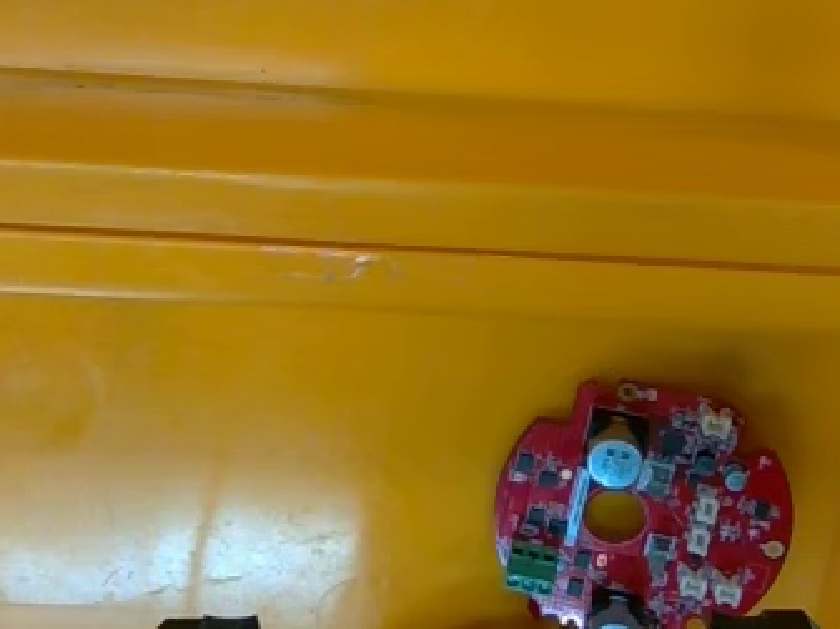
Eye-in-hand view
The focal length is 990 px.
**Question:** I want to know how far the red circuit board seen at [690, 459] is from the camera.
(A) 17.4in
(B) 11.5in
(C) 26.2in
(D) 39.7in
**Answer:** B

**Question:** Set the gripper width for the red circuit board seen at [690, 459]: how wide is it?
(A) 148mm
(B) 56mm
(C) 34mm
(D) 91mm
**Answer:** D

